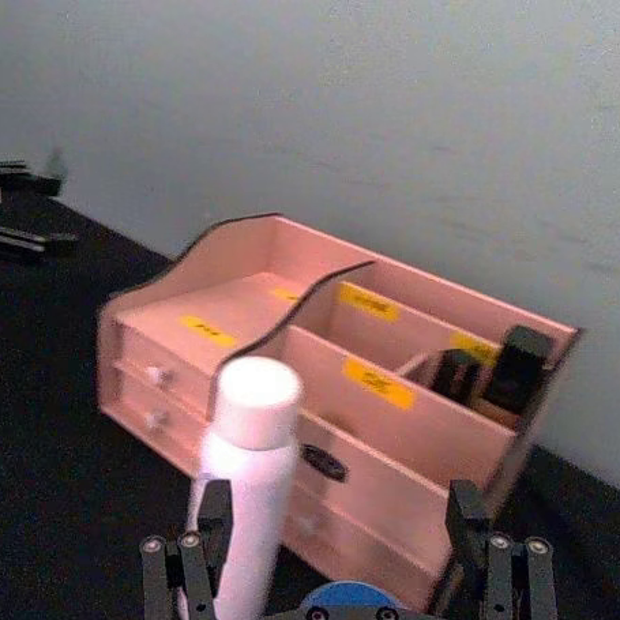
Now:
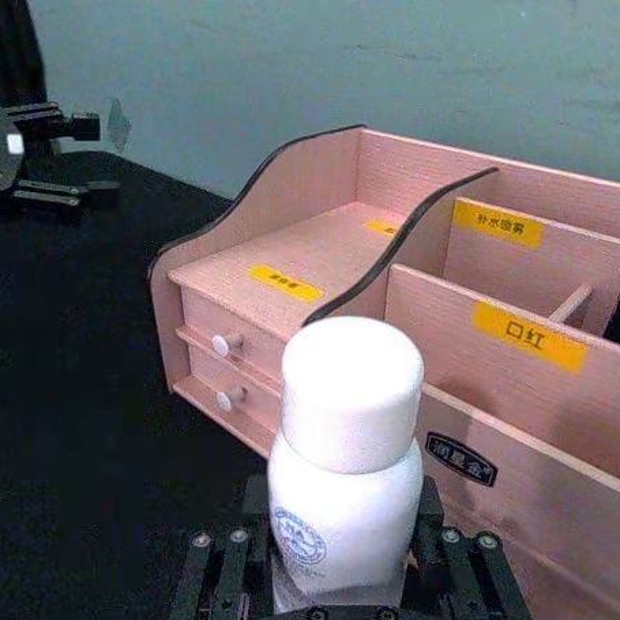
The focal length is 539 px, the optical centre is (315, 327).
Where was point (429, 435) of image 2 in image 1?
[305, 446]
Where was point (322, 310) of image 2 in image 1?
[237, 353]
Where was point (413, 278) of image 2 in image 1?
[304, 337]
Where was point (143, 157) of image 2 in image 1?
[76, 202]
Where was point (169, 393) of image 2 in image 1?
[98, 412]
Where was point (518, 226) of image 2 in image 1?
[382, 306]
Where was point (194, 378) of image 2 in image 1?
[123, 401]
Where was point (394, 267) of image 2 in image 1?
[291, 328]
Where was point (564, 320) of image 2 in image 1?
[404, 375]
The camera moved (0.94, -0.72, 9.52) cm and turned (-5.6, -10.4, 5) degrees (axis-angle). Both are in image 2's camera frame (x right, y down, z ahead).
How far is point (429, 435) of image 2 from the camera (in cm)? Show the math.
In image 1: (305, 446)
Lens distortion: small
Corrected for the turn = (305, 446) rotated by (5.6, 10.4, -5) degrees = (411, 389)
Shift in y = 389 - 435 = -46 px
Pixels from centre = 389 - 327 = 62 px
Depth = (focal length × move down - pixels from centre × move ahead) / shift = (539 × (-0.72) - 62 × 9.52) / (-46) = (-388.08 - 590.24) / (-46) = -978.32 / (-46) = 21.3 cm
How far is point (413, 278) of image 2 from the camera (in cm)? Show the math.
In image 1: (304, 337)
Lens distortion: small
Corrected for the turn = (304, 337) rotated by (5.6, 10.4, -5) degrees = (401, 281)
Shift in x = 401 - 413 = -12 px
Pixels from centre = 401 - 315 = 86 px
Depth = (focal length × move right - pixels from centre × move ahead) / shift = (539 × 0.94 - 86 × 9.52) / (-12) = (506.66 - 818.72) / (-12) = -312.06 / (-12) = 26.0 cm
